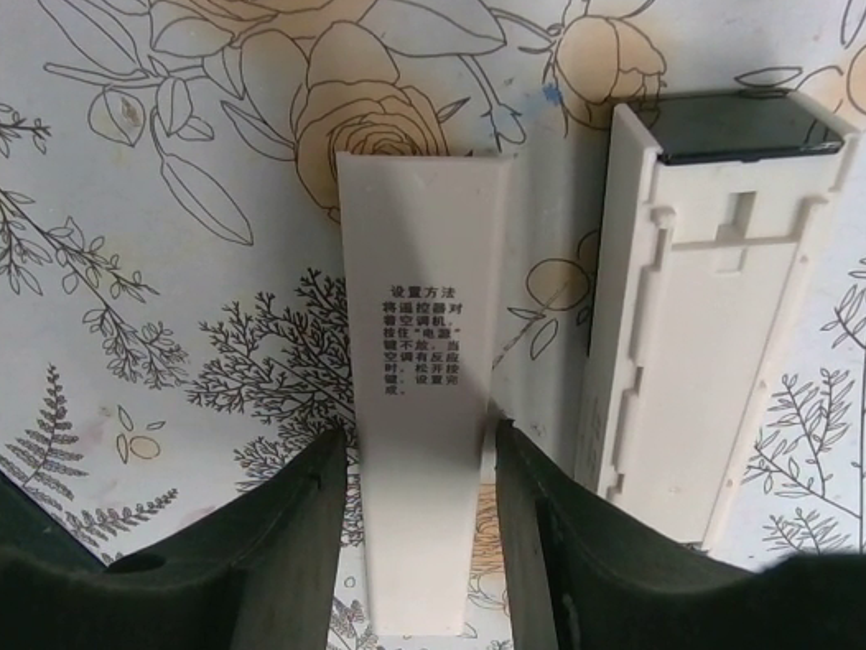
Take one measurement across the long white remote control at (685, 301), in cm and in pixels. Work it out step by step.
Physical span ~ 3.1 cm
Opposite edges: (598, 273), (784, 334)
Apparent span = sqrt((784 - 598)**2 + (334 - 273)**2) = 196 px
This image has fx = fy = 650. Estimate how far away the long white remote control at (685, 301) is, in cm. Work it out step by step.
Depth = focal length * physical span / apparent span = 650 * 3.1 / 196 = 10.3 cm
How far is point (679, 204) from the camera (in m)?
0.090
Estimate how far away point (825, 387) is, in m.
0.142
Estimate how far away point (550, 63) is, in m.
0.100
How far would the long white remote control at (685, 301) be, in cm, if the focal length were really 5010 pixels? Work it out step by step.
Depth = focal length * physical span / apparent span = 5010 * 3.1 / 196 = 79.2 cm
